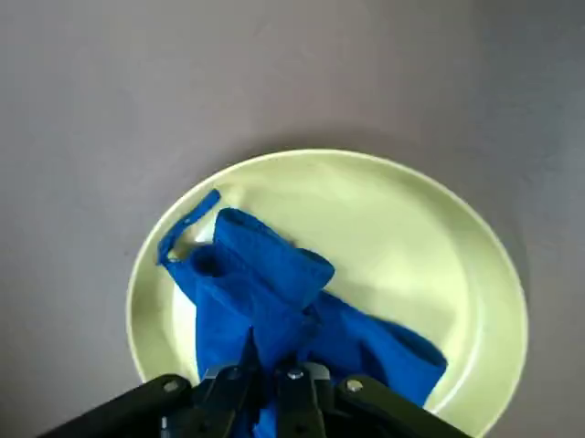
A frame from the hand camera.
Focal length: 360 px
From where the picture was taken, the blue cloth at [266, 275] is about 14.7 centimetres away.
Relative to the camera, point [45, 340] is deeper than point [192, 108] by 5.0 centimetres.
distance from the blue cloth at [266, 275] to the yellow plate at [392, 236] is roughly 6.5 centimetres
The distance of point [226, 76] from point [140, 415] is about 13.5 centimetres.
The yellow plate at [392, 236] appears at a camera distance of 17.1 centimetres.
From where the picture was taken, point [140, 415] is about 9.0 centimetres away.
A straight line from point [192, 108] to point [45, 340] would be 17.2 centimetres long.
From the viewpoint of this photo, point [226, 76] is 16.0 centimetres away.
